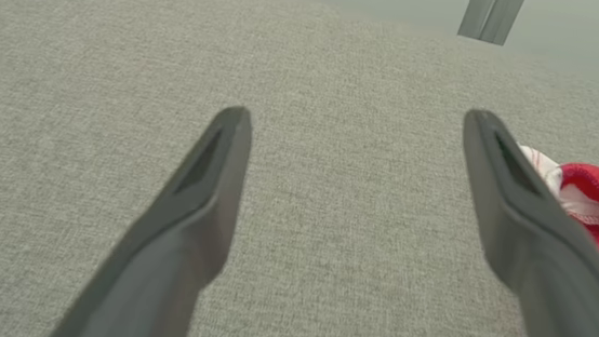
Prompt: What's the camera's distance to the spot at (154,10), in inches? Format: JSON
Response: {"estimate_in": 14.9}

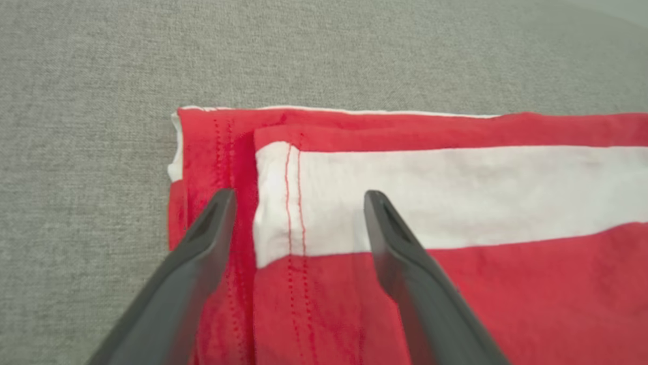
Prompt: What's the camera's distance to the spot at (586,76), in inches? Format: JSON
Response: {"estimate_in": 10.5}

